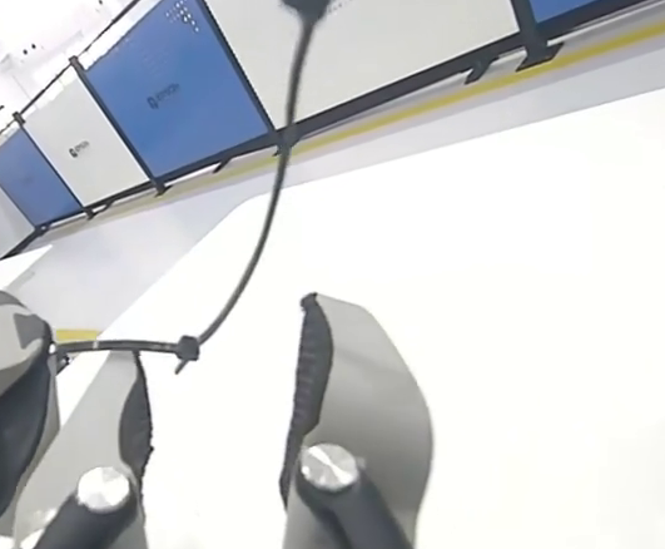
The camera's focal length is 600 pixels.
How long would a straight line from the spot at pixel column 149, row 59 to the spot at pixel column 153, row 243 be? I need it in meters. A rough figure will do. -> 1.1 meters
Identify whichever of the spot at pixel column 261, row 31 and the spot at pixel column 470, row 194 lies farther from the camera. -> The spot at pixel column 261, row 31
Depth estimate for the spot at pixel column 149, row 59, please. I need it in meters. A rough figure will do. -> 3.4 meters
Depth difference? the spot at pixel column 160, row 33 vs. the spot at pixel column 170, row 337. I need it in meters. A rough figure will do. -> 2.7 meters
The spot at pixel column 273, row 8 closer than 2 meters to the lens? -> No
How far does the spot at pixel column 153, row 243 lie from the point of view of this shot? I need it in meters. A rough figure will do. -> 3.1 meters
